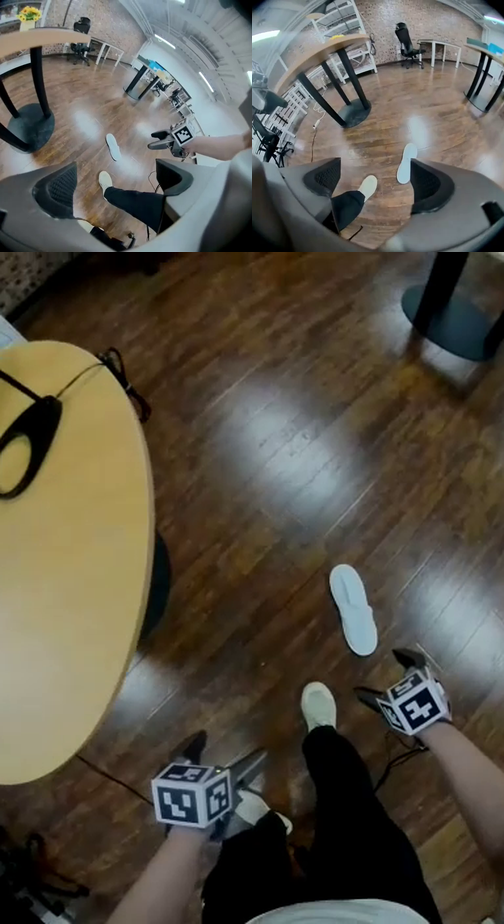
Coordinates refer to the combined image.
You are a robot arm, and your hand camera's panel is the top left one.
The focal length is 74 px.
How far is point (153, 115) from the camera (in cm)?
184.6
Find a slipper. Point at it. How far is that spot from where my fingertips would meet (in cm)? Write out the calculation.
Where the fingertips would meet: pixel (120, 158), depth ≈ 11.0 cm
Slipper: pixel (112, 147), depth ≈ 82.5 cm
Ahead = object depth - fingertip depth = 82.5 - 11.0 = 71.5 cm
Right of the fingertips ≈ -3.6 cm
Down from the fingertips ≈ 20.7 cm
Total distance = √(ahead² + right² + down²) = √(71.5² + (-3.6)² + 20.7²) = 74.5 cm
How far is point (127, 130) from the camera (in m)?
1.10
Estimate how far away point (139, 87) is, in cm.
250.7
